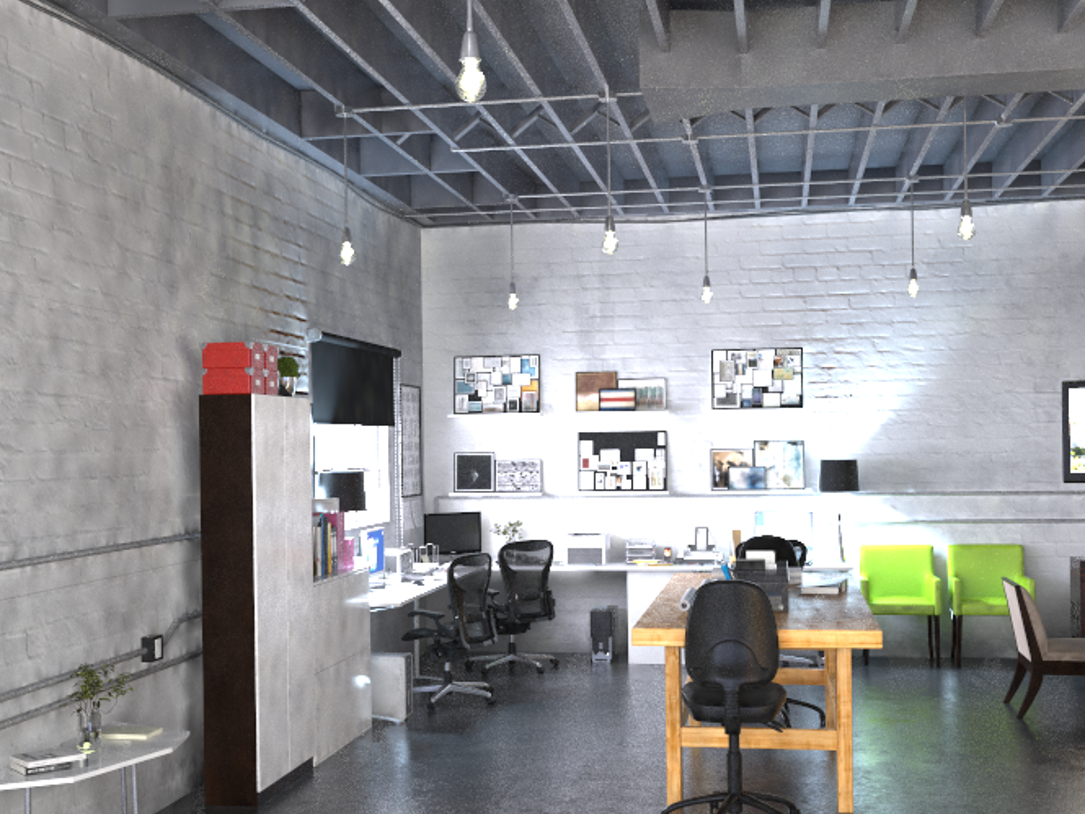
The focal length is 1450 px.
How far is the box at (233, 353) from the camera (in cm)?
729.5
